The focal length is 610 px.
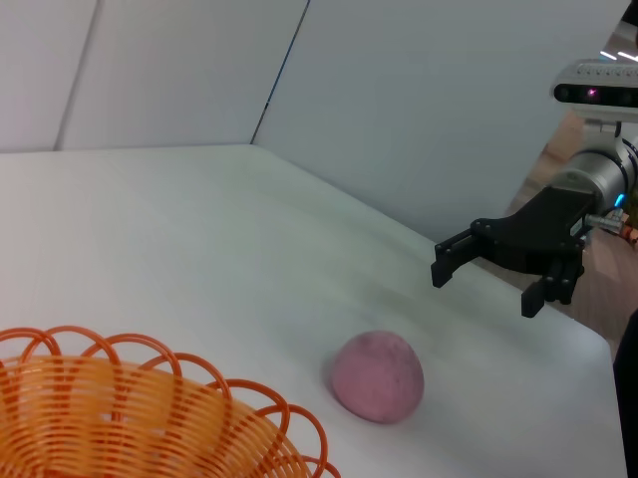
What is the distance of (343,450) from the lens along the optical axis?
1.207 feet

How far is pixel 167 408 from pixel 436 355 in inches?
11.76

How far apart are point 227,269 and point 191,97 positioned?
11.97 inches

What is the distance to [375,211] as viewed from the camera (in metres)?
0.887

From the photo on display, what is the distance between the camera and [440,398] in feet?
1.549

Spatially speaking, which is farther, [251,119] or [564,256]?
[251,119]

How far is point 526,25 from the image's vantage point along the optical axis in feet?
2.573

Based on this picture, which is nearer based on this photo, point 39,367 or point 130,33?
point 39,367

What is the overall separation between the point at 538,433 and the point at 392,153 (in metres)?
0.481

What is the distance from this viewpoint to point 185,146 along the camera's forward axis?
780 millimetres

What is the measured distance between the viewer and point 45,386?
0.933 feet

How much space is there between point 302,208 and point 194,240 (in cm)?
23.3

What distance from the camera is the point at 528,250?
1.456 feet

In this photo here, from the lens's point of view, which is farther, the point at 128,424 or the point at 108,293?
the point at 108,293

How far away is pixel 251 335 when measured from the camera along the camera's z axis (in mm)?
440

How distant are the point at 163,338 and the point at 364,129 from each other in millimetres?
562

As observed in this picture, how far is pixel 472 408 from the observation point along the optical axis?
0.480m

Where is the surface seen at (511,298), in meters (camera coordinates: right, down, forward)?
(0.254, 0.072, 0.778)

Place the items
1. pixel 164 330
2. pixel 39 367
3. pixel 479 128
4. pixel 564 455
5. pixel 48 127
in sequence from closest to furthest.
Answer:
pixel 39 367 → pixel 164 330 → pixel 564 455 → pixel 48 127 → pixel 479 128

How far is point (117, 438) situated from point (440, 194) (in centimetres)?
66.3

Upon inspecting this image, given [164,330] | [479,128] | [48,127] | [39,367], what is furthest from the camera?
[479,128]

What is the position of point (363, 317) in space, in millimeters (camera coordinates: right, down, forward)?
(46, 68, 546)

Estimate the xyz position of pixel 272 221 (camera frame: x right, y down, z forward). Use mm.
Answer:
(-44, -22, 668)
